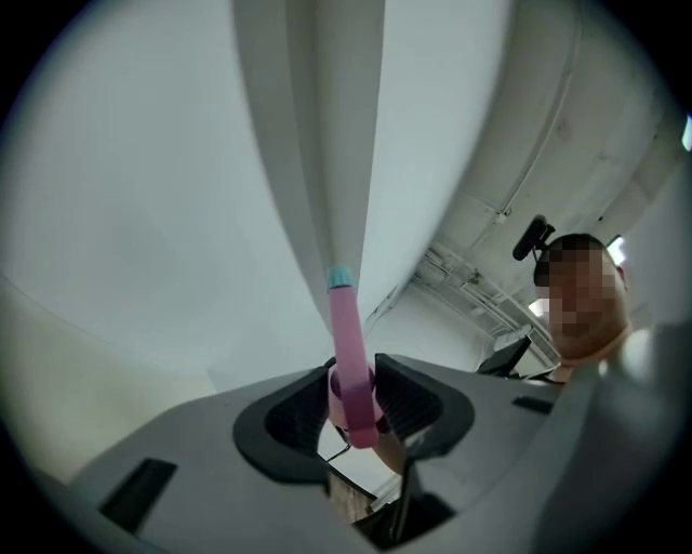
(1) From this vantage point, how far off is the spot at (398, 271)?
[A] 74.5 cm [B] 128.2 cm [C] 43.3 cm [D] 25.1 cm
Solution: B
(2) Compare the depth of the spot at (217, 324) and the spot at (387, 275); which is closer to the camera?
[A] the spot at (217, 324) [B] the spot at (387, 275)
Solution: A
(3) Depth-wise, which is further back, the spot at (237, 255) or the spot at (318, 222)?
[A] the spot at (318, 222) [B] the spot at (237, 255)
Solution: A
